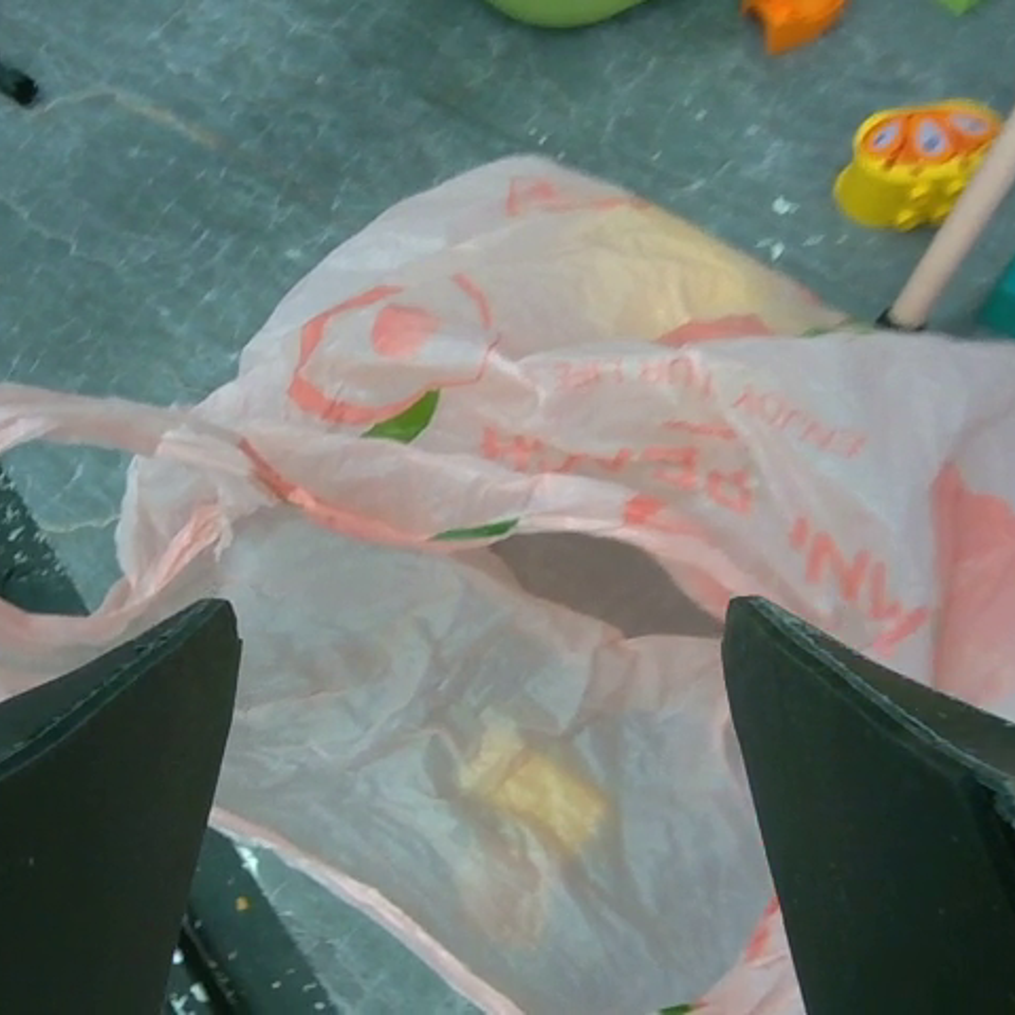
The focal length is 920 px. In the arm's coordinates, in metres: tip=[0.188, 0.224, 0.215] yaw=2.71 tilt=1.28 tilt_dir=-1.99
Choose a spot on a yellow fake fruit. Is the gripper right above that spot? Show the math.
Yellow fake fruit: pixel (538, 787)
Going straight down, the gripper lands at: (516, 760)
Gap right in the image ≈ 0.007 m
Gap up in the image ≈ -0.009 m
Image right, in the arm's axes = (cos(yaw), sin(yaw)) = (cos(2.71), sin(2.71)) = (-0.908, 0.418)
Image up, in the arm's axes = (-sin(yaw), cos(yaw)) = (-0.418, -0.908)
Move = gap right × image right + gap up × image up = 0.007 × (-0.908, 0.418) + (-0.009) × (-0.418, -0.908) = (-0.003, 0.011) m
Target = tip + move = (0.188, 0.224) + (-0.003, 0.011) = (0.185, 0.235) m
Distance to move = √((-0.003)² + 0.011²) = 0.011 m
Lined up (within 0.02 m)? 0.011 < 0.02, so yes
